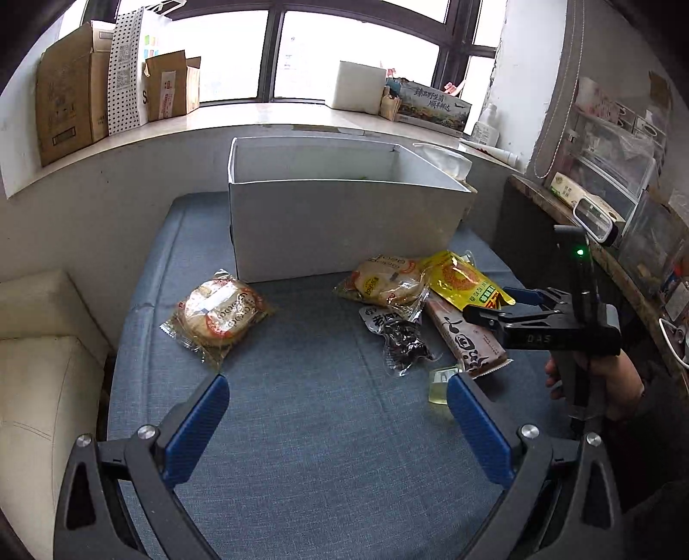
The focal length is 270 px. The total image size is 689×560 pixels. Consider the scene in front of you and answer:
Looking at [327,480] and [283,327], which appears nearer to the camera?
[327,480]

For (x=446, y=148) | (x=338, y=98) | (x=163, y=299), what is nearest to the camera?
(x=163, y=299)

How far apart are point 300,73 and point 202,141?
0.669 metres

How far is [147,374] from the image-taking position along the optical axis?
18.8 centimetres

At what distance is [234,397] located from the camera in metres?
0.196

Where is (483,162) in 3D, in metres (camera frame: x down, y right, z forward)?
(-0.359, 0.378, 0.554)

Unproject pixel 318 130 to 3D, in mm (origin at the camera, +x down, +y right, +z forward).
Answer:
(-317, -40, 426)

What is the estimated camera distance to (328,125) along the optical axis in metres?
0.429

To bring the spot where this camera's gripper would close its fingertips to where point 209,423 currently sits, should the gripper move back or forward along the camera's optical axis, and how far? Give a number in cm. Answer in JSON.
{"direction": "back", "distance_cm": 4.6}

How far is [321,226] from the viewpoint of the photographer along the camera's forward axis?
0.266 m

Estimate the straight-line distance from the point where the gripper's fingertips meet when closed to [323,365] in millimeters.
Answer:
106

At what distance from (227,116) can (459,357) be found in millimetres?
651

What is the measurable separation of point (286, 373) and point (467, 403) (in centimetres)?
16.5

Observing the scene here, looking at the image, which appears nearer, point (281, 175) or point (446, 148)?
point (281, 175)

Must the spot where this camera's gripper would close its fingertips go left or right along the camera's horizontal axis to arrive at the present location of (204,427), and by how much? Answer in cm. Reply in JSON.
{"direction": "left", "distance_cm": 5.0}

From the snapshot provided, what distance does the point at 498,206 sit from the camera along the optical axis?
2.224 feet

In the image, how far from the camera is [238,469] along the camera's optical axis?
0.510ft

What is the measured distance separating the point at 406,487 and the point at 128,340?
291 millimetres

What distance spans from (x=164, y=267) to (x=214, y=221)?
0.120m

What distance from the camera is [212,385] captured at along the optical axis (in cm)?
9.3

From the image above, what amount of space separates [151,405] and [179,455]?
0.162m

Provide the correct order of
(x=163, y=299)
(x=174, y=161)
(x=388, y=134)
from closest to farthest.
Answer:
(x=163, y=299) < (x=174, y=161) < (x=388, y=134)

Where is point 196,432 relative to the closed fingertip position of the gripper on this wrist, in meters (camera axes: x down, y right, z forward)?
(0.012, -0.050, -0.056)

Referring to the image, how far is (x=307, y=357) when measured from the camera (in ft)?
0.773

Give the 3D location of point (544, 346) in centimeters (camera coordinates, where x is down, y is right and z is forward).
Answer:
(4.0, 17.2, 17.1)

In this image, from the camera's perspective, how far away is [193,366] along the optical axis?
20.6 cm
